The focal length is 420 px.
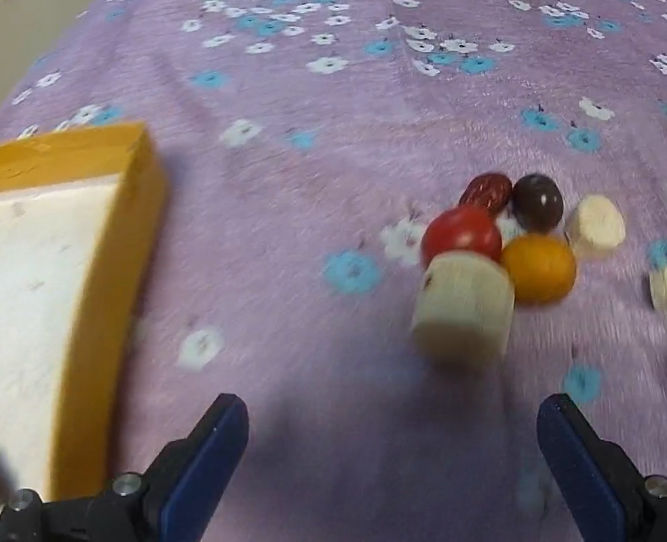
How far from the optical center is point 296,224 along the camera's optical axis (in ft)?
0.622

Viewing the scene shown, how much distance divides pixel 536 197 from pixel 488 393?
8.7 cm

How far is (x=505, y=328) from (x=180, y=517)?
0.113 metres

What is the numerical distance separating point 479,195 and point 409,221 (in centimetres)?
3.3

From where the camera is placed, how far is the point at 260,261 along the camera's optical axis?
0.182 m

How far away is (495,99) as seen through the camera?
0.228m

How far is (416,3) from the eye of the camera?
0.310 metres

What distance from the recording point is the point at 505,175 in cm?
17.7

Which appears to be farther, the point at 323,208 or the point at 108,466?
the point at 323,208

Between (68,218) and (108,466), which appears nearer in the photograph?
(108,466)

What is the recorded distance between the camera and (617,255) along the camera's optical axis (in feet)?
0.546

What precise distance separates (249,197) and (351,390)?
4.19 inches

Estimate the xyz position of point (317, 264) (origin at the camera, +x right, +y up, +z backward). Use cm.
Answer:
(-0.7, 0.3, -17.8)

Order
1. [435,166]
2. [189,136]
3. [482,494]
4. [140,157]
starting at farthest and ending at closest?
[189,136]
[435,166]
[140,157]
[482,494]

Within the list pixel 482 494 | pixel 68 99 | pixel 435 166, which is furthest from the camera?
pixel 68 99

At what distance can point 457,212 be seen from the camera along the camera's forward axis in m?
0.155

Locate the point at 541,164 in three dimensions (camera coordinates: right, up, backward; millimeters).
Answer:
(109, 58, -197)

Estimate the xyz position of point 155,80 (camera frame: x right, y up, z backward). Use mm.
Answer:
(-139, 143, -273)

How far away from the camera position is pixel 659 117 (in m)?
0.221

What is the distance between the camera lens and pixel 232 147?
8.60 inches

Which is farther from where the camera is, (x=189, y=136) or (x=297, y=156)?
(x=189, y=136)

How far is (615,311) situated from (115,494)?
0.191m

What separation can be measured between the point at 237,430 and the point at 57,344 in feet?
0.406
